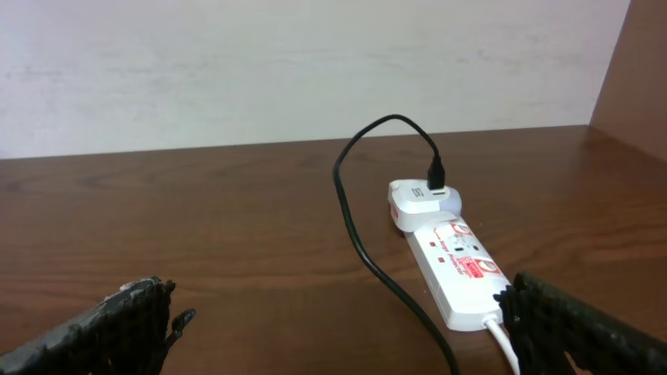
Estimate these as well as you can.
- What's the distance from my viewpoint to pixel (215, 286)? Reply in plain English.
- 0.325 m or so.
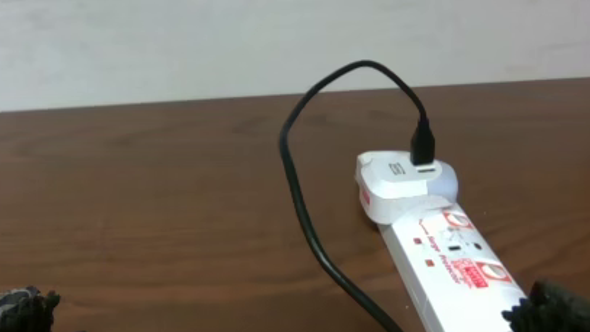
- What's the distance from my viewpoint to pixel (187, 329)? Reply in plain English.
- 0.300 m or so.
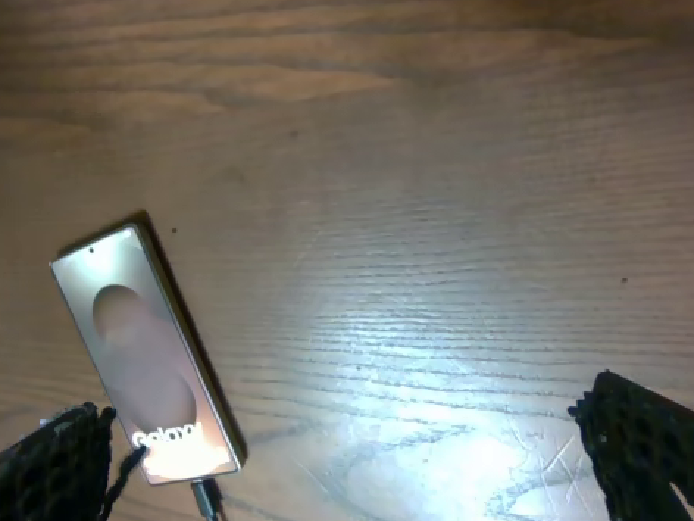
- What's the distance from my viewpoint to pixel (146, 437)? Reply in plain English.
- 0.301 m or so.
